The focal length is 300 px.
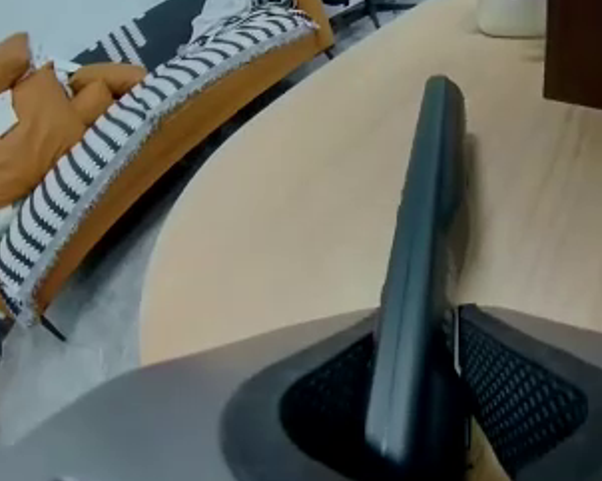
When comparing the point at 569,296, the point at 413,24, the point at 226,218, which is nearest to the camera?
the point at 569,296

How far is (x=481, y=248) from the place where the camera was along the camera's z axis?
12.6cm

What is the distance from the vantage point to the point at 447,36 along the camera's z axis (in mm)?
260

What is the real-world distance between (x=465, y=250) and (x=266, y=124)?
0.786 ft

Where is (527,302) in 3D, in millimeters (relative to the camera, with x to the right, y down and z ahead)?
(89, 31, 103)

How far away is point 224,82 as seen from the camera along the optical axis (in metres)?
1.048

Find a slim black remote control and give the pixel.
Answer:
(421, 246)

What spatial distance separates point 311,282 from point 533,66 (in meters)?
0.245

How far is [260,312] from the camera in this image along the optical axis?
0.569 ft

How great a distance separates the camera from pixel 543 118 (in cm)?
14.2

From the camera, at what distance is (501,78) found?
18.2cm

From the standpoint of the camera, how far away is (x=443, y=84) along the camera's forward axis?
12.6 centimetres

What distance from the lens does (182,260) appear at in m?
0.233

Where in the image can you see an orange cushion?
(26,158)

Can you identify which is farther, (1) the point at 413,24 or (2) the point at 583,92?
(1) the point at 413,24

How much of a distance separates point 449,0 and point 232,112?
948mm

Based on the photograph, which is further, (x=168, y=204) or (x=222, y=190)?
(x=168, y=204)

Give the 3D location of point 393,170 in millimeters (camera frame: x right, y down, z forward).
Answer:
(57, -43, 183)

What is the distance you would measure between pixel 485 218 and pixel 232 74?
114.1cm
